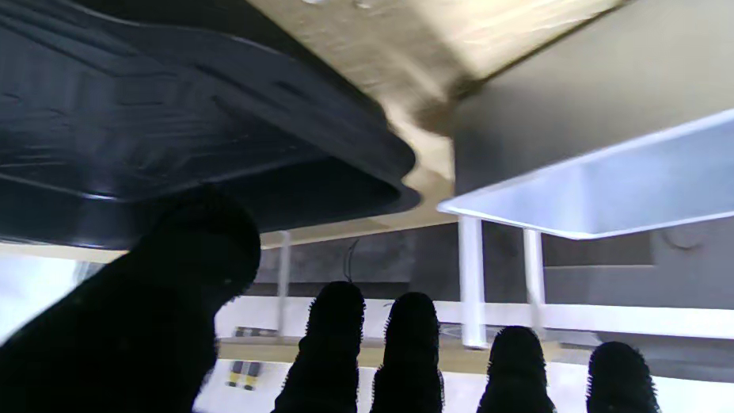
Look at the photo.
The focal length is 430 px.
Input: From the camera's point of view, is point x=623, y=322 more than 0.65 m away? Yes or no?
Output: no
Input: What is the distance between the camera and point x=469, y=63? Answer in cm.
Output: 22.9 cm
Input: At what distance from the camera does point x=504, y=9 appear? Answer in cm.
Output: 19.1 cm
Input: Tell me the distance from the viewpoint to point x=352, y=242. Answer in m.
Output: 0.650 m
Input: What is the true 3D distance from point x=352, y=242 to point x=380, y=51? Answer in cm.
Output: 45.0 cm
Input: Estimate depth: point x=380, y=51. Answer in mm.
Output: 221 mm
